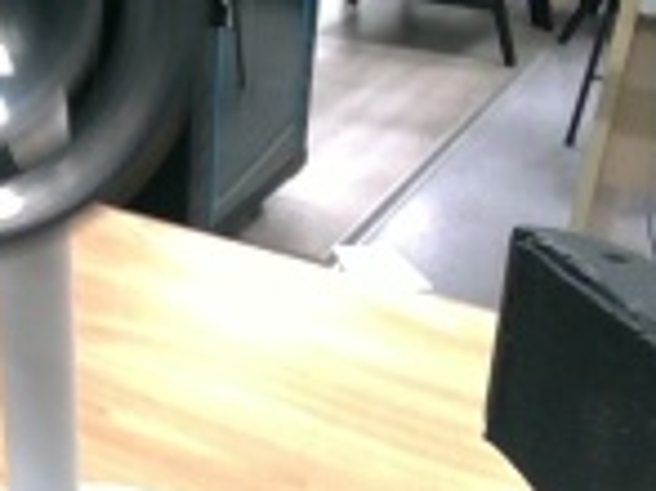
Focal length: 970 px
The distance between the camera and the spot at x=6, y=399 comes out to 0.22 metres.
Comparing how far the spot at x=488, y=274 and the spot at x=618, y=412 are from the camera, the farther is the spot at x=488, y=274.
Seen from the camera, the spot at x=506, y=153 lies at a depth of 2.55 metres.
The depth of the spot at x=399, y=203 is 2.26 metres.
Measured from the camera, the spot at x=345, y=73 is 3.09 metres away.
